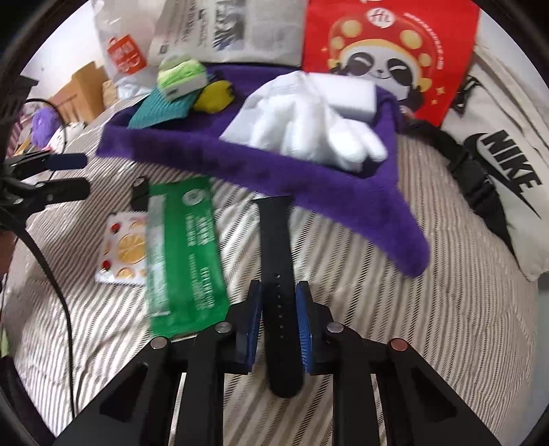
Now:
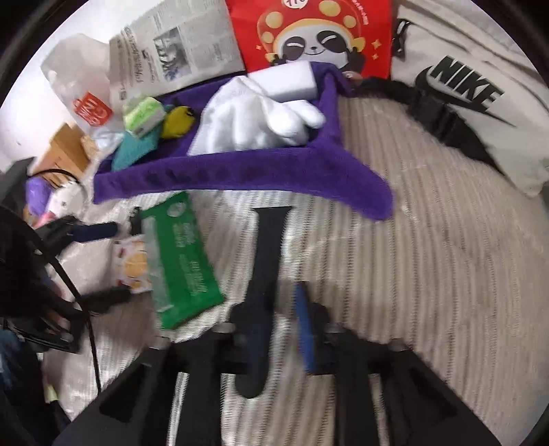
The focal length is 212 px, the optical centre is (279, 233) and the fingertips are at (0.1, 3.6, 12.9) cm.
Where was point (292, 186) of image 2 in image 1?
[334, 214]
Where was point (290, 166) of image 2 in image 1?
[343, 195]
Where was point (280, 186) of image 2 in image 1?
[320, 209]
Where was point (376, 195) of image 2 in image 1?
[416, 252]
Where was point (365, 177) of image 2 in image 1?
[413, 233]
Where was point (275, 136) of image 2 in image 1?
[329, 153]
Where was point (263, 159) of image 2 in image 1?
[313, 175]
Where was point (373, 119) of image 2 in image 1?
[417, 164]
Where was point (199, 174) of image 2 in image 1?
[232, 165]
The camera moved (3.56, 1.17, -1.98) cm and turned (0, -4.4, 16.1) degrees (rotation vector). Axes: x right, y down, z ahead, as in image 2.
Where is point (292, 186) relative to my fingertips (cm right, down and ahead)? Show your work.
Same point in image 1: (334, 214)
Lens distortion: small
Corrected for the turn = (334, 214) rotated by (0, 4.4, -16.1) degrees = (344, 196)
Disparity in x = 344 - 292 = 52 px
Pixels from centre = 344 - 279 = 65 px
Depth = (focal length * move right - pixels from centre * move ahead) / disparity = (212 * 3.56 - 65 * (-1.98)) / 52 = (754.72 - (-128.7)) / 52 = 883.42 / 52 = 17.0 cm
Right of the camera = (x - centre x) * depth / focal length = (292 - 279) * 17.0 / 212 = 1.0 cm
Down from the camera = (y - centre y) * depth / focal length = (186 - 233) * 17.0 / 212 = -3.8 cm
From the fingertips = (right, down, depth) - fingertips = (1.0, -3.8, 17.0) - (0.1, 3.6, 12.9) = (0.9, -7.4, 4.1) cm
Between the fingers? no
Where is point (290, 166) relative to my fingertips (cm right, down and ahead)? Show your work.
Same point in image 1: (343, 195)
Lens distortion: small
Corrected for the turn = (343, 195) rotated by (0, 4.4, -16.1) degrees = (347, 175)
Disparity in x = 347 - 290 = 57 px
Pixels from centre = 347 - 279 = 68 px
Depth = (focal length * move right - pixels from centre * move ahead) / disparity = (212 * 3.56 - 68 * (-1.98)) / 57 = (754.72 - (-134.64)) / 57 = 889.36 / 57 = 15.6 cm
Right of the camera ≈ 0.9 cm
Down from the camera ≈ -5.1 cm
From the fingertips = (right, down, depth) - fingertips = (0.9, -5.1, 15.6) - (0.1, 3.6, 12.9) = (0.8, -8.7, 2.7) cm
Between the fingers? no
